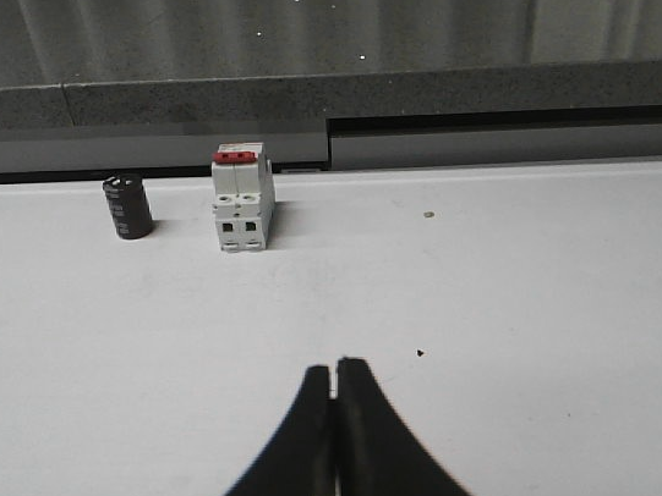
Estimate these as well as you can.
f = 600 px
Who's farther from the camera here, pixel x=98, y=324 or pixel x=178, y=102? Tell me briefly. Probably pixel x=178, y=102.
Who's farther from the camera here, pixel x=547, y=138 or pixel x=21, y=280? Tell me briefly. Probably pixel x=547, y=138.
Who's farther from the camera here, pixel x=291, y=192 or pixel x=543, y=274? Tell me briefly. Probably pixel x=291, y=192.
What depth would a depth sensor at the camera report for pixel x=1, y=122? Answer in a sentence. I'd say 547 mm.
